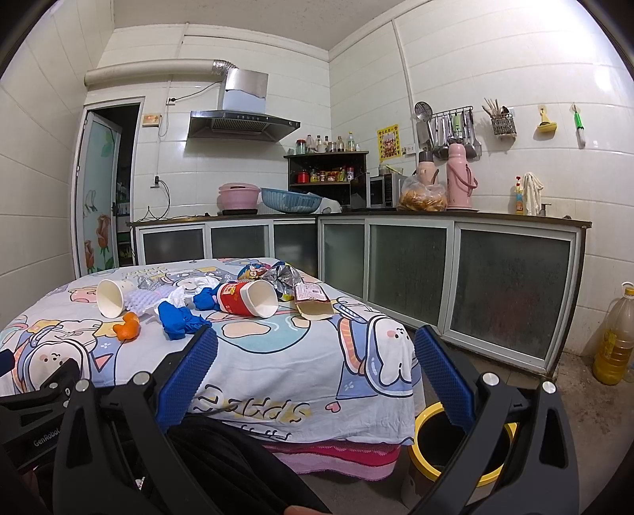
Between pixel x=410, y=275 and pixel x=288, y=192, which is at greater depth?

pixel x=288, y=192

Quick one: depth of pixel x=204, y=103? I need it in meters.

1.81 m

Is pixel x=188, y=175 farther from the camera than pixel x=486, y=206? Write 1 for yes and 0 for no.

1

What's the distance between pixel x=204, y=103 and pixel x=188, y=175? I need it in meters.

0.74 m

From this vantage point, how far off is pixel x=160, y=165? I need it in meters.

1.72 m

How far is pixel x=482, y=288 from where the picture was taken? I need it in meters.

0.91 m

